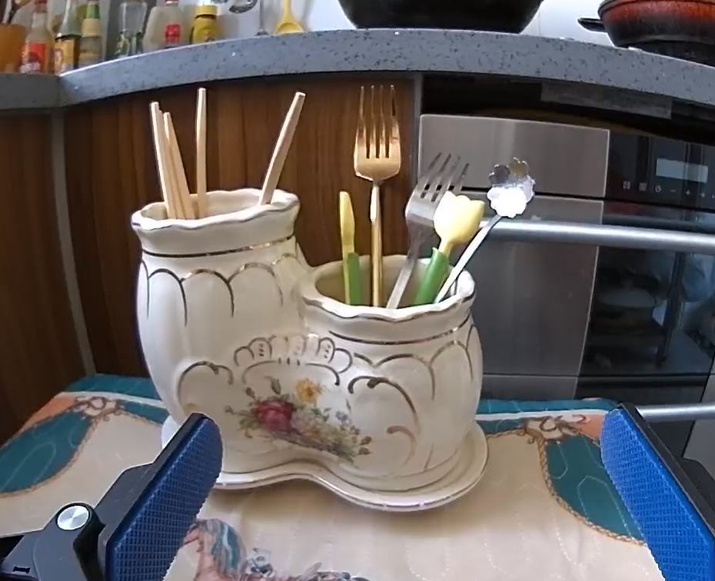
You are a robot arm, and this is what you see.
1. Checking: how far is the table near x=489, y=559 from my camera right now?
19.0 cm.
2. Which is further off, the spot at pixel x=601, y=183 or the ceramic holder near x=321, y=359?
The spot at pixel x=601, y=183.
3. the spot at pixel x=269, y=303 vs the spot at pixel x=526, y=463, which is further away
The spot at pixel x=526, y=463.
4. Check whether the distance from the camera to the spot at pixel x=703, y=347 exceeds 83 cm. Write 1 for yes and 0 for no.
0
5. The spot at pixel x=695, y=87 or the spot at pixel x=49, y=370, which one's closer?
The spot at pixel x=695, y=87.
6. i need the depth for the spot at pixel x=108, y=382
33.5 cm.
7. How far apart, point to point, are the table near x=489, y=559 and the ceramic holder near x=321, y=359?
12.2 cm.
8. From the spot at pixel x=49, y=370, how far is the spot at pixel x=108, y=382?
30.6 cm.
